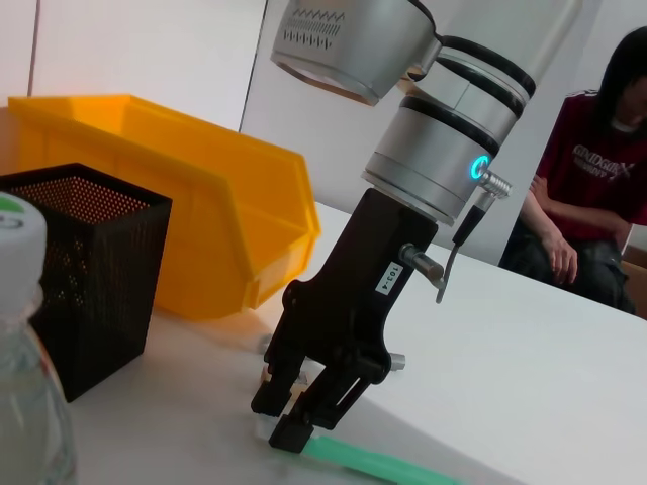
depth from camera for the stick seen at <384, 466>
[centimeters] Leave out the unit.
35.2

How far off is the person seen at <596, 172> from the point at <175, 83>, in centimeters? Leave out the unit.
141.5

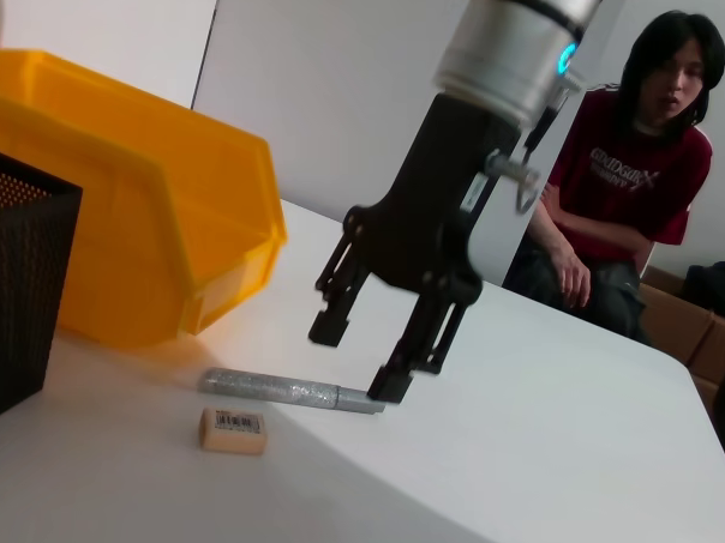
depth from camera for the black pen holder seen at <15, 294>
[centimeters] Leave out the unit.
31.5

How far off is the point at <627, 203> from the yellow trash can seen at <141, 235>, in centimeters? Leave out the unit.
165.4

